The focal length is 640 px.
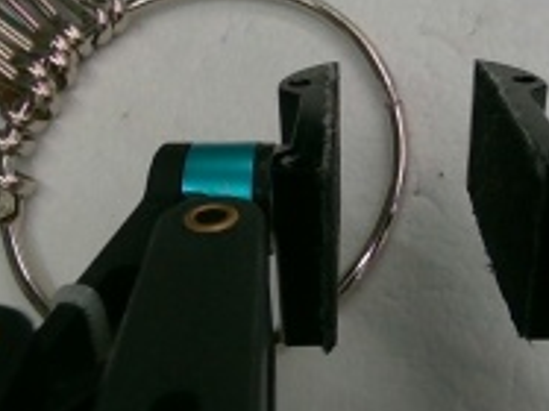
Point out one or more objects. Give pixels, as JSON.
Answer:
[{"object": "key ring", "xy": [388, 115]}]

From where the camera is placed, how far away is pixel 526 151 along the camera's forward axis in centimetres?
7.8

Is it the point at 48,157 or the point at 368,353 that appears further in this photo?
the point at 48,157

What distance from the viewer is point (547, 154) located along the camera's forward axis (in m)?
0.074

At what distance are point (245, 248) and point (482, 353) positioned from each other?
5.9 cm

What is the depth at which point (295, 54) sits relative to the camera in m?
0.142

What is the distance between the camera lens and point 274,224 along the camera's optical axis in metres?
0.080

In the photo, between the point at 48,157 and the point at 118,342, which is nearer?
the point at 118,342

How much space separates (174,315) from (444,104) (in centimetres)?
8.7

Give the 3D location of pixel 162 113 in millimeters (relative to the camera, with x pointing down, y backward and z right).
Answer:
(-20, -143, -24)

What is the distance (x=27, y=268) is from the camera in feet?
0.437

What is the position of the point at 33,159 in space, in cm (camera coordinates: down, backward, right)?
(-1.0, -14.4, -5.1)

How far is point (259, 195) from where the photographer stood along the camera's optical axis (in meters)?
0.085

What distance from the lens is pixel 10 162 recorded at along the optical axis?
0.140 meters

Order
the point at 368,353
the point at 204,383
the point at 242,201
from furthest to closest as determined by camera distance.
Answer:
the point at 368,353
the point at 242,201
the point at 204,383

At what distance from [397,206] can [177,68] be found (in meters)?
0.061

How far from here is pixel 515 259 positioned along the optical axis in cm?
8.4

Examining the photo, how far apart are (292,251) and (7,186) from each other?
0.080m
